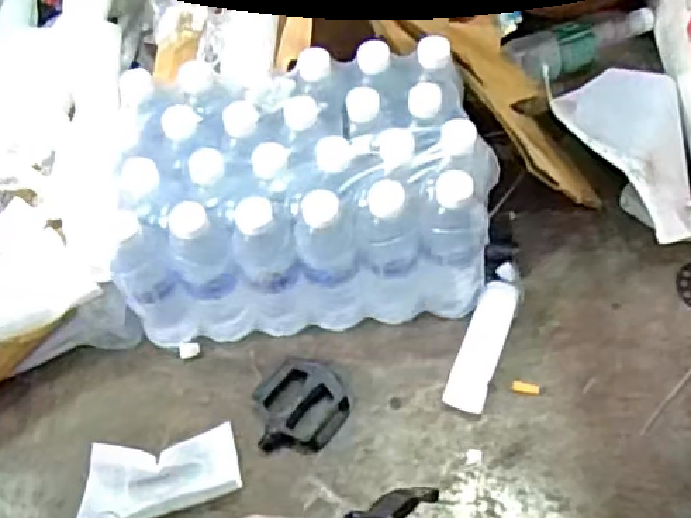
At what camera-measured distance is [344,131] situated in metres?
0.808

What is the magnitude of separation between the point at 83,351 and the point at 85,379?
3.2 cm

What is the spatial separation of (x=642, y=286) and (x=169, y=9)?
2.150 feet

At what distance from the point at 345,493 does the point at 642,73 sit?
2.303ft

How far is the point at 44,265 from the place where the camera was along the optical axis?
850mm

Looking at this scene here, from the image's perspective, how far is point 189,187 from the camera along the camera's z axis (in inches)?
32.31

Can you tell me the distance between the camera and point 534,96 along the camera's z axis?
1058 millimetres

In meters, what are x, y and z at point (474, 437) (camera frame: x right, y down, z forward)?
(0.134, 0.184, 0.840)

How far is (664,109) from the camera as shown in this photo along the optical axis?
1014mm

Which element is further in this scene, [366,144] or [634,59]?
[634,59]

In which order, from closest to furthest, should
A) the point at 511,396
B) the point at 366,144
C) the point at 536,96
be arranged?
1. the point at 366,144
2. the point at 511,396
3. the point at 536,96

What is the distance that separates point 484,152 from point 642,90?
1.288ft

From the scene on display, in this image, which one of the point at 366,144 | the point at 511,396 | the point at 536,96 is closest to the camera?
the point at 366,144

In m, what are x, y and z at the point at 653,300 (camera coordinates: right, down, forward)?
(0.340, 0.046, 0.901)

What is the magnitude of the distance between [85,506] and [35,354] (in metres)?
0.176

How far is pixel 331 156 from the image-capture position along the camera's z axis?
790 millimetres

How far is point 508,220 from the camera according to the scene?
3.254ft

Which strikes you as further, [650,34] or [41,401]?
[650,34]

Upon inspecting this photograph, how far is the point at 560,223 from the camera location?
0.991 metres

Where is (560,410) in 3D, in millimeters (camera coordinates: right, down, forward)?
(224, 158, 849)

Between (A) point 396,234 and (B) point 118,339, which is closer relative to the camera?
(A) point 396,234

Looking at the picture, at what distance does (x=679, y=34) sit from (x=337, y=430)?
66.2cm

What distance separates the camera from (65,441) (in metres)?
0.874
